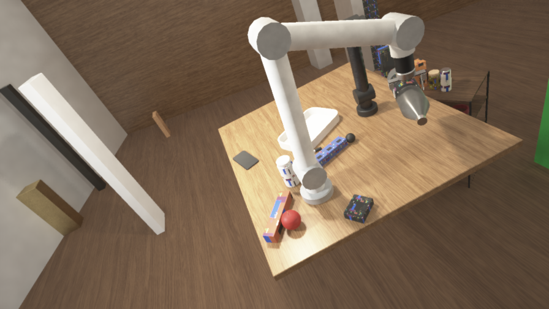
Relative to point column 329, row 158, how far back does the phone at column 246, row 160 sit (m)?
0.22 m more distance.
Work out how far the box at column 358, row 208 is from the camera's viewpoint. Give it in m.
Depth: 1.01 m.
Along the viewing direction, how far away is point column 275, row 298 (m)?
1.91 m, roughly.
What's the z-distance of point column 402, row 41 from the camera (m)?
Maybe 0.90 m.
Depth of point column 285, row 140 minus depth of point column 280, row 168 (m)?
0.34 m more distance.
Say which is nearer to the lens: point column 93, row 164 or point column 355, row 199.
It looks like point column 355, row 199 is nearer.
